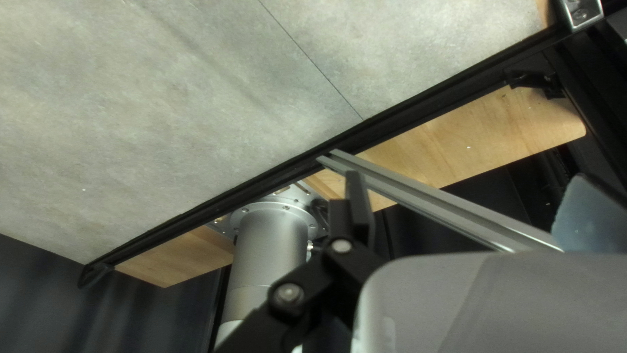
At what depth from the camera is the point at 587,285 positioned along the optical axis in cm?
7.3

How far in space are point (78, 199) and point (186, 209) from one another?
15.0 cm

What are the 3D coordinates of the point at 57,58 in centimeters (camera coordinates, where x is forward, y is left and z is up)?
(31.2, 22.5, 10.6)

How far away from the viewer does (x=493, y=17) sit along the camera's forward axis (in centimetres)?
26.4

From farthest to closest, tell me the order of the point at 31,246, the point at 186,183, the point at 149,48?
the point at 31,246
the point at 186,183
the point at 149,48

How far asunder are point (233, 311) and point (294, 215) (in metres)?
0.144

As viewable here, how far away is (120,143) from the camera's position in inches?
15.53

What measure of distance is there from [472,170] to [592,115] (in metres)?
0.178

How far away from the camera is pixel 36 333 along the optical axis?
0.558m

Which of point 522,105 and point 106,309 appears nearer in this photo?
point 522,105

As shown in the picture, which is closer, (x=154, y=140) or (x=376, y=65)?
(x=376, y=65)

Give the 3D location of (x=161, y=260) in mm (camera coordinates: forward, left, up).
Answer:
(624, 265, -146)

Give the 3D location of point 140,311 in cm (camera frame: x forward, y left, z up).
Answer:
(70.1, 33.9, -26.5)

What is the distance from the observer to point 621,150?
212 mm

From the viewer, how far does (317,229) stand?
511 millimetres

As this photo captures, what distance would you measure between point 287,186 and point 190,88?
0.168 meters

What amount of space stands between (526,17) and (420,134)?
0.136 meters

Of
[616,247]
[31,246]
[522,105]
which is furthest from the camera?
[31,246]

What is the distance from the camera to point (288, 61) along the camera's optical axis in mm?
303

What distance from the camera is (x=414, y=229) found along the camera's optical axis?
0.683m

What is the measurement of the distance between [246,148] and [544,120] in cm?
30.5

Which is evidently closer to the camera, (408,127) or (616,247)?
(616,247)

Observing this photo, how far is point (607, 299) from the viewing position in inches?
2.73
